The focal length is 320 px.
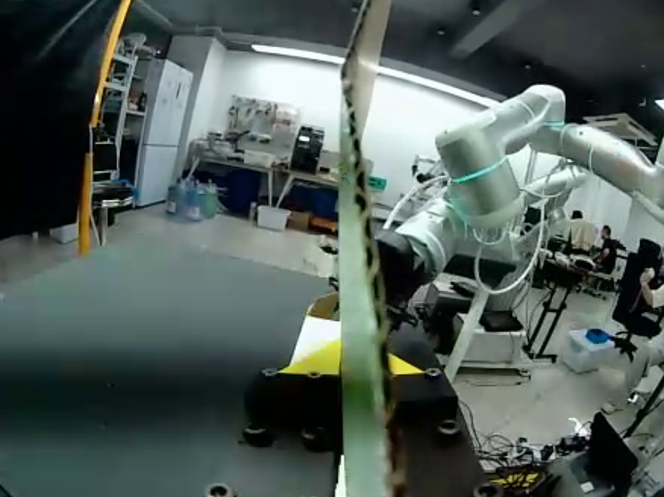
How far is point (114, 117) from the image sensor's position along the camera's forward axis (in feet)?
9.226

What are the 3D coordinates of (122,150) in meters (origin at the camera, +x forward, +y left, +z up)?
(3.233, 2.639, 1.154)

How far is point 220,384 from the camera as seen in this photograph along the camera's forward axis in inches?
12.70

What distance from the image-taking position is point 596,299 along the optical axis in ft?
12.669

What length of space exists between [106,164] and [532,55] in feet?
16.661

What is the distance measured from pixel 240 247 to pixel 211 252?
251.1 cm

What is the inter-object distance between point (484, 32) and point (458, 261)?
10.488ft

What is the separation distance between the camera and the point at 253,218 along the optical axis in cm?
427.2

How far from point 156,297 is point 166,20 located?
518.8 cm

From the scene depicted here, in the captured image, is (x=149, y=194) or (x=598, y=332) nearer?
(x=598, y=332)

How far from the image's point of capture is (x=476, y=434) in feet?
3.955

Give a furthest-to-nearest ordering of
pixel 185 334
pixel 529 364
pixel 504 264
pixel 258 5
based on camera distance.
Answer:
1. pixel 258 5
2. pixel 529 364
3. pixel 504 264
4. pixel 185 334

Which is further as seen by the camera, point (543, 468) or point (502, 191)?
point (543, 468)

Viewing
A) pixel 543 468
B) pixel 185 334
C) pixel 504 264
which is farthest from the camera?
pixel 504 264

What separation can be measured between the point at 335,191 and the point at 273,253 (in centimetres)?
166.3

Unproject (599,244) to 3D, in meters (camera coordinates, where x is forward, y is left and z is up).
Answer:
(4.189, -4.678, -0.027)

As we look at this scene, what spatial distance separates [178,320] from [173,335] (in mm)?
41

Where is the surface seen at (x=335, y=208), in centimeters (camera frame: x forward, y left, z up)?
(445.5, -5.1, 56.1)

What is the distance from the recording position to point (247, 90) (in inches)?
173.45

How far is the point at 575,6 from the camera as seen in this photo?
70.72 inches

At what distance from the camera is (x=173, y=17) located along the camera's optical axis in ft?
11.916

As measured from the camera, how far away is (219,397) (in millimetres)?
301

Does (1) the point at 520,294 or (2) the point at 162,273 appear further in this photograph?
(1) the point at 520,294
